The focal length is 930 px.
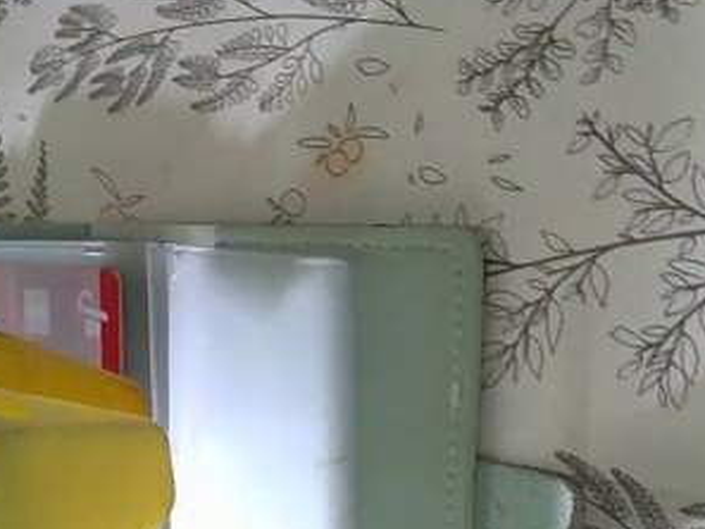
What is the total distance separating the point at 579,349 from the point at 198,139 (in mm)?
91

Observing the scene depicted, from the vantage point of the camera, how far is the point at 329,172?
0.601ft

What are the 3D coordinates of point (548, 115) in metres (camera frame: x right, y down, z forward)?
(0.032, -0.024, 0.160)

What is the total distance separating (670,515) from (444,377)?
4.4cm

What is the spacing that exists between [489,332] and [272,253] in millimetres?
47

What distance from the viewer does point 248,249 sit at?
0.191 meters

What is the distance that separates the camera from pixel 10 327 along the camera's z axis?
216 mm

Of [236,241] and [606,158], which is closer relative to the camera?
[606,158]

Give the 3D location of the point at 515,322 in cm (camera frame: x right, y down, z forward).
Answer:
(2.8, 1.0, 16.5)

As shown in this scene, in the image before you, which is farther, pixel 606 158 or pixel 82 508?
pixel 606 158

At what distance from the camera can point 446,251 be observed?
0.170 m

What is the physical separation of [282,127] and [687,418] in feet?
0.303

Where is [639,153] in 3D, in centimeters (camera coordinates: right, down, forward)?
(4.4, -1.7, 15.3)

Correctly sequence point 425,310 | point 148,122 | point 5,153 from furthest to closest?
point 5,153 → point 148,122 → point 425,310

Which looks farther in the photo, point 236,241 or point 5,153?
point 5,153

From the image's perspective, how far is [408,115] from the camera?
0.174m

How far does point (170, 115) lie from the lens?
8.04 inches

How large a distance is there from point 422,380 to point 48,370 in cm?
6.8

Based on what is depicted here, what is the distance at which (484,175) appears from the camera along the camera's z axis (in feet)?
0.547

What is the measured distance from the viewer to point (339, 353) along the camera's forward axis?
18.3 centimetres

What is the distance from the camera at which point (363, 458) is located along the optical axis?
0.182 metres

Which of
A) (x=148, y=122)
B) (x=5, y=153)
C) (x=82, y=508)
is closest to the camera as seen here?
(x=82, y=508)

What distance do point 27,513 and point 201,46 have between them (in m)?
0.117
